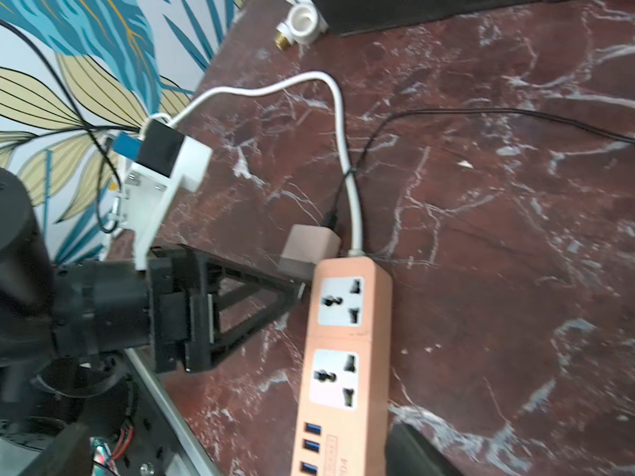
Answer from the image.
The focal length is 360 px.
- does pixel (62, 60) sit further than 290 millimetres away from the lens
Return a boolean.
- true
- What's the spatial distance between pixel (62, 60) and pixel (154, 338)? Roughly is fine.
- 513 millimetres
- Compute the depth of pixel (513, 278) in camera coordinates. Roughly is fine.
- 257 millimetres
